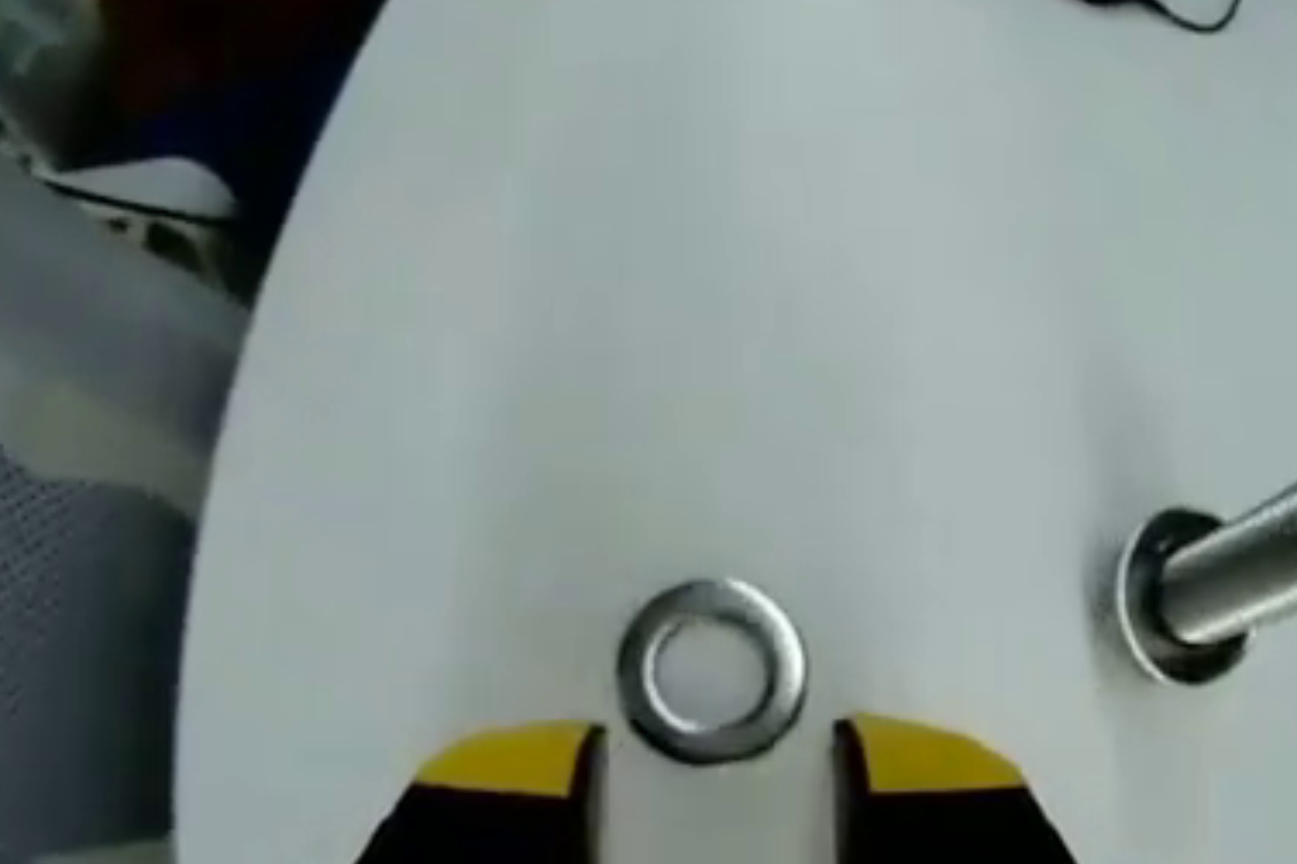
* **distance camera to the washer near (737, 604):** 0.138 metres
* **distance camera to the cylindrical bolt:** 0.090 metres
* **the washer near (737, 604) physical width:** 0.036 metres
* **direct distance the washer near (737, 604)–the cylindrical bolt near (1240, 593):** 0.093 metres
